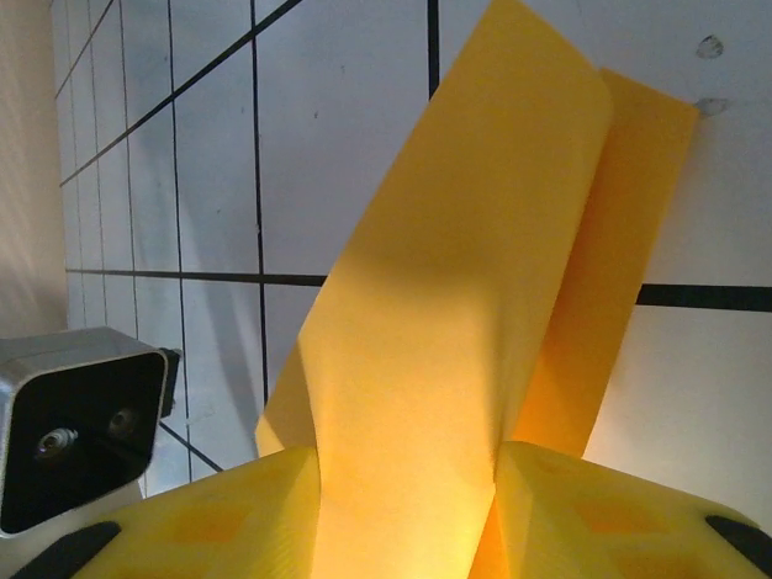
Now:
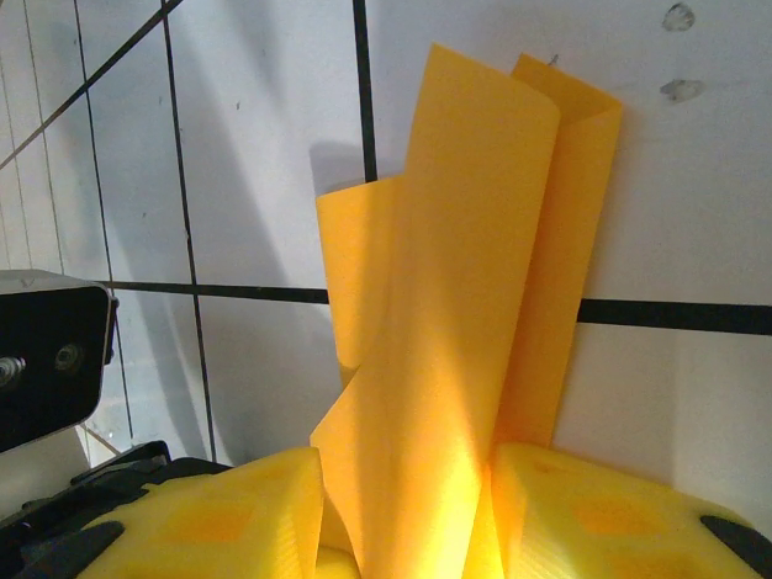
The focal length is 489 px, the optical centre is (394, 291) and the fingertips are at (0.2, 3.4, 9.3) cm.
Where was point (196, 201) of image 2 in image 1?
[269, 199]
